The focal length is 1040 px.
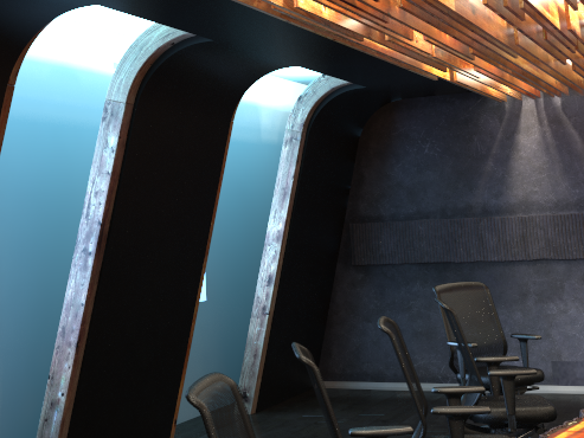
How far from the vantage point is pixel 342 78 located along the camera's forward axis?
31.2 ft

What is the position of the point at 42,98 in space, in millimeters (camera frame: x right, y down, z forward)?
(-2031, -951, 8369)

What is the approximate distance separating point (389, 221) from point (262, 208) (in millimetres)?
1498

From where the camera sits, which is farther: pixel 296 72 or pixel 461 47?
pixel 296 72

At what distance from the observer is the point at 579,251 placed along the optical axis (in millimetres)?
10990

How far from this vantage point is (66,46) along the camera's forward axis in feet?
28.6

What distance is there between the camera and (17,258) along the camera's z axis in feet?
26.4

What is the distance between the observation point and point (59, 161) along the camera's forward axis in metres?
8.59

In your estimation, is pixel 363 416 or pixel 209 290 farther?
pixel 209 290

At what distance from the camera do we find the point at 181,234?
334 inches

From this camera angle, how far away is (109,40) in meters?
9.33

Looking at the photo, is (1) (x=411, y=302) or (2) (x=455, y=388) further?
(1) (x=411, y=302)

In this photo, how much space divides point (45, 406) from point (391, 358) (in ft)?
16.6

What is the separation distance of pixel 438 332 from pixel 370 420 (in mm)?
1859

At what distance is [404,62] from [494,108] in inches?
142

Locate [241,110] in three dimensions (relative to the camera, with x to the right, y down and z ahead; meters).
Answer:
(-0.57, -1.21, 11.87)

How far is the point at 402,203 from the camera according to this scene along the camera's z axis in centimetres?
1171

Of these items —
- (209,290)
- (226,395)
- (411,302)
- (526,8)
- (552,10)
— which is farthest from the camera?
(411,302)

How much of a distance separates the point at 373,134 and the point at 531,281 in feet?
7.37

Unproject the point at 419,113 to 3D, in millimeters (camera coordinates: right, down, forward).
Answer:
(1415, -1162, 11606)

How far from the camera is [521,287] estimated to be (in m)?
11.2

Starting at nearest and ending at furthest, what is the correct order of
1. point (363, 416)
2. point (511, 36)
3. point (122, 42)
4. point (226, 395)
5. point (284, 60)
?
point (226, 395) → point (511, 36) → point (284, 60) → point (122, 42) → point (363, 416)

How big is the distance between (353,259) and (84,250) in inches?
195
